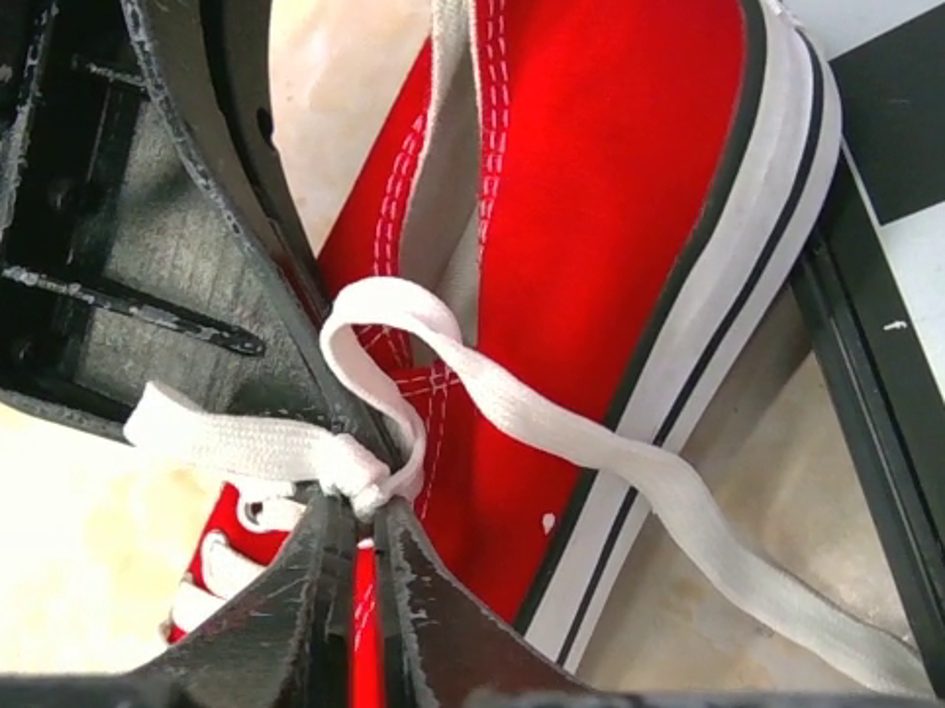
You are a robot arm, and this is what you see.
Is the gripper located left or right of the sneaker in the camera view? left
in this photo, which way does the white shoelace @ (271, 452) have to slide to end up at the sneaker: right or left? right
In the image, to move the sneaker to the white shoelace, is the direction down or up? down
